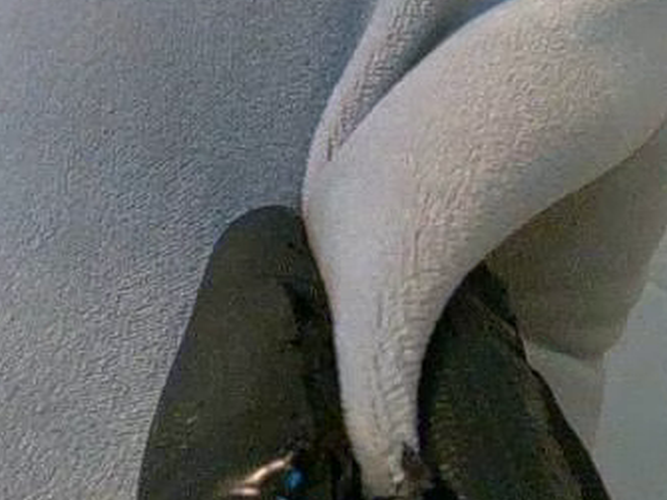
In camera coordinates, the point at 216,204 has a depth of 9.7 centimeters.
Seen from the camera, the plush at 140,54 lies at a depth of 10.0 centimeters.
Of the point at 116,443 and the point at 452,471, the lower depth value goes to the point at 452,471.
From the lens, the point at 154,307 is about 9.3 centimeters away.
Looking through the camera, the point at 34,471 is about 8.6 centimeters away.
